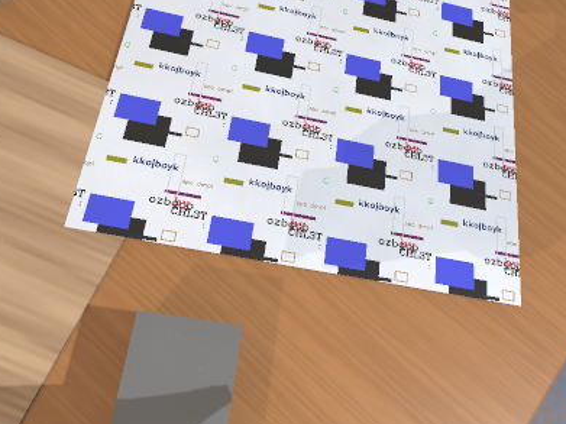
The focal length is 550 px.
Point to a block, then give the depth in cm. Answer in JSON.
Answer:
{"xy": [172, 410], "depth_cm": 19.1}

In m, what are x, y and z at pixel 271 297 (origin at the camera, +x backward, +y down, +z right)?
(-0.240, 0.038, -0.005)

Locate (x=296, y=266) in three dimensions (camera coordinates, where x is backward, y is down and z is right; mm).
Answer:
(-245, 25, 6)

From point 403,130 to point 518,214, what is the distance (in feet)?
0.241

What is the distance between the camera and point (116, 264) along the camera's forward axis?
23.6cm

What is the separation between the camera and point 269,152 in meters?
0.265

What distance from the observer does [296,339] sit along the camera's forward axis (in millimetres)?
235

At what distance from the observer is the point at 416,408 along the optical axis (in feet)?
0.758

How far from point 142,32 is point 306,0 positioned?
3.60 inches

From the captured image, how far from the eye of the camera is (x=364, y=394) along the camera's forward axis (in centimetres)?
23.0

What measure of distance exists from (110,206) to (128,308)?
0.046 meters

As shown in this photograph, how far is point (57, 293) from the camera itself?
0.225 m

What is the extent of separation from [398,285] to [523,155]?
0.108 m

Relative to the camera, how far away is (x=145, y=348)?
19.8cm

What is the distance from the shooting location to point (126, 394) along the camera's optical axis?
191 mm
